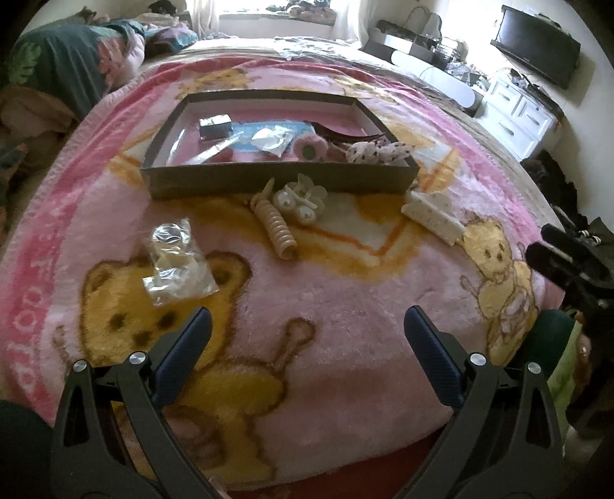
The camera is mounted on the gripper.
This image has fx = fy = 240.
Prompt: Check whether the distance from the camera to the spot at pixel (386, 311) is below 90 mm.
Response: No

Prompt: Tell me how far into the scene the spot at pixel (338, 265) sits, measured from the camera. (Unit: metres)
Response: 0.189 m

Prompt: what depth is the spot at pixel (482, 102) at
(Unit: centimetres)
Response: 110.6 cm

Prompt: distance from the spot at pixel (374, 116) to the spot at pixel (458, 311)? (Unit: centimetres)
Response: 30.6 cm

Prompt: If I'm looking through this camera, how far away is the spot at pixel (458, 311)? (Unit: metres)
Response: 0.182 m

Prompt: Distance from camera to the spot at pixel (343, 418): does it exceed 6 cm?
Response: Yes

